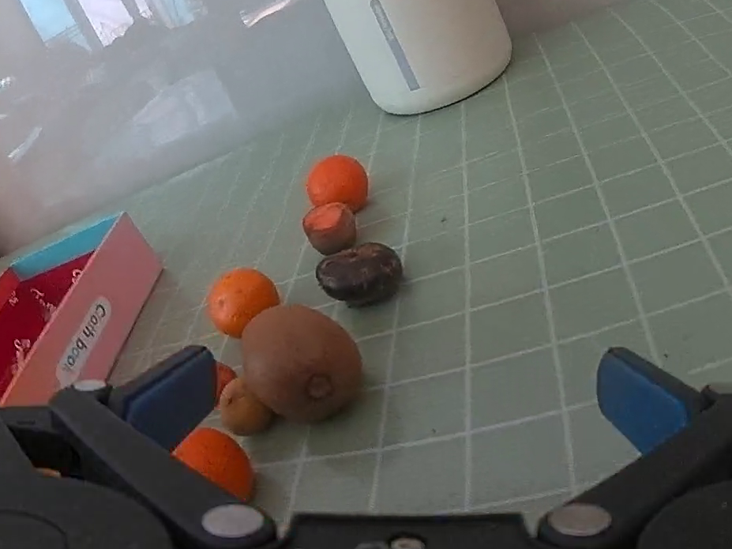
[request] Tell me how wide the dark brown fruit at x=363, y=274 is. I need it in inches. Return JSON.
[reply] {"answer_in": 1.6}
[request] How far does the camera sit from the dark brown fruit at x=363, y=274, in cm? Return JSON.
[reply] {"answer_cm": 27.6}
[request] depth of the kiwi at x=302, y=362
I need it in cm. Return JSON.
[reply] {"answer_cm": 21.9}
